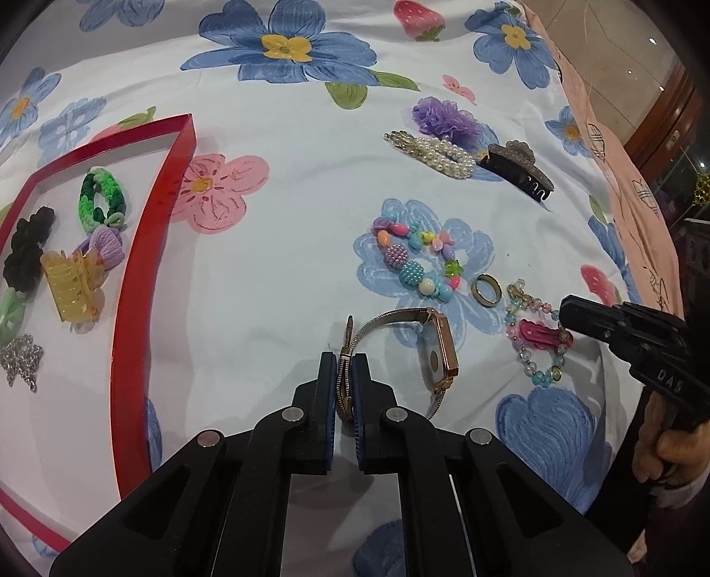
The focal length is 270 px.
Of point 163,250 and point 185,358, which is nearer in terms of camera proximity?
point 185,358

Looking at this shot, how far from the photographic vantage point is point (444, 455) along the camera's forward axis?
0.211ft

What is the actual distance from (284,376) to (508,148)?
1.042ft

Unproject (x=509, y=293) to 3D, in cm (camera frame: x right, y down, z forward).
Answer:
(11.9, 0.1, 17.0)

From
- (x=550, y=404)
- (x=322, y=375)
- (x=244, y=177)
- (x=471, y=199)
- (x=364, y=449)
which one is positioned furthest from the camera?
(x=471, y=199)

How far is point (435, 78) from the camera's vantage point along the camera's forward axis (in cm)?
35.7

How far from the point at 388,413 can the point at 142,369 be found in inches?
4.20

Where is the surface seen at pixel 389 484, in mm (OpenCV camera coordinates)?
(21, 84, 97)

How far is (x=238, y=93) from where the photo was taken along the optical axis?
8.10 inches

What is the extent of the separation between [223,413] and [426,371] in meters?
0.100

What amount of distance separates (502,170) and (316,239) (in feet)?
0.772

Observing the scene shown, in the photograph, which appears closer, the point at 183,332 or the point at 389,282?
the point at 183,332

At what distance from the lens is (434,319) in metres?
0.128

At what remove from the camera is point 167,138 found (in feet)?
0.532

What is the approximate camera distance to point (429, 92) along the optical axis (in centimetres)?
31.7

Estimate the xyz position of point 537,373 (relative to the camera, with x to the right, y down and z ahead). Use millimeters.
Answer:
(127, 54, 140)

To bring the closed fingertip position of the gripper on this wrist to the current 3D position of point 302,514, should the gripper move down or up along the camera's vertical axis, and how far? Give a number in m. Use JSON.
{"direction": "down", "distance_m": 0.057}

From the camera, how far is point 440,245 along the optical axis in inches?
6.75

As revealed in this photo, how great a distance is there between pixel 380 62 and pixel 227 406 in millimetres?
482

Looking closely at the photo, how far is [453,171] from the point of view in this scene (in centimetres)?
21.6

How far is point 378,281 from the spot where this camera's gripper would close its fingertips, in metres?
0.050

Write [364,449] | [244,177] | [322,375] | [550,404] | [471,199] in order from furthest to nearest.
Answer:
1. [471,199]
2. [244,177]
3. [550,404]
4. [322,375]
5. [364,449]

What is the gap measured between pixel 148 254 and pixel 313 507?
14.2 centimetres

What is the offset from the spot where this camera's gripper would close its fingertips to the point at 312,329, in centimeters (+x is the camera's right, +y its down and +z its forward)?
(-1.4, -1.6, 0.1)

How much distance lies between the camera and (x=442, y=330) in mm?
123

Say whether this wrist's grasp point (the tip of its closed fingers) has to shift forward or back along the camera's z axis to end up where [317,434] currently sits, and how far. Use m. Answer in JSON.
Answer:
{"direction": "back", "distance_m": 0.056}
